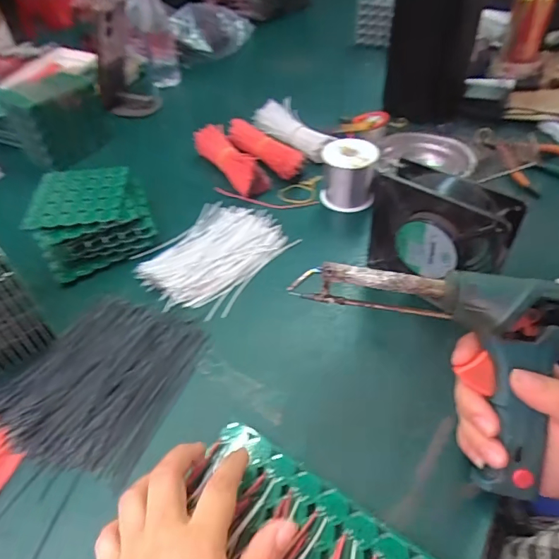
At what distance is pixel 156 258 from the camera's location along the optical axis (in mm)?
476

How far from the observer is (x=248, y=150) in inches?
24.71

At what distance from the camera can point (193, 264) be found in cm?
46.2

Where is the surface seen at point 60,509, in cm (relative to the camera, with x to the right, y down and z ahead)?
(-15.6, 16.4, 30.4)

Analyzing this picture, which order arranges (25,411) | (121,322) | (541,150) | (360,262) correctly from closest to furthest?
(25,411) < (121,322) < (360,262) < (541,150)

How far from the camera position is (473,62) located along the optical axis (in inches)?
31.07

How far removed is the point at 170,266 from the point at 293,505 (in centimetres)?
27.1

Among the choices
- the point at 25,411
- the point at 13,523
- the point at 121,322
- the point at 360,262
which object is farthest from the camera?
the point at 360,262

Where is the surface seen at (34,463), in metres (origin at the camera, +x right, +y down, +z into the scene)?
(-0.187, 0.140, 0.325)

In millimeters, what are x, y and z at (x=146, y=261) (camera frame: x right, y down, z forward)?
(-148, -20, 472)

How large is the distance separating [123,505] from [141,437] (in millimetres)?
84

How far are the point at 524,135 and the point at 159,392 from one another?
0.624 meters

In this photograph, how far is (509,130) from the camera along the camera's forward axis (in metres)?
0.658

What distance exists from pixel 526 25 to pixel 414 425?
0.671 metres

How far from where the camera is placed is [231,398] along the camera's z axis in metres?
0.364

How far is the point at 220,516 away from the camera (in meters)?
0.238

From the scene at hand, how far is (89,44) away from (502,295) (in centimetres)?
104.0

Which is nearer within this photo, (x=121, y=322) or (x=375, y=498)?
(x=375, y=498)

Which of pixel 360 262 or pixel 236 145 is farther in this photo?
pixel 236 145

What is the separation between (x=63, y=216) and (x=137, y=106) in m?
0.396

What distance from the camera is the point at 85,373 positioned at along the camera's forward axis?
0.374 meters

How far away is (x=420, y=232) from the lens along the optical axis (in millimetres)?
381

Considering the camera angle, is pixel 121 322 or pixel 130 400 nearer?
pixel 130 400
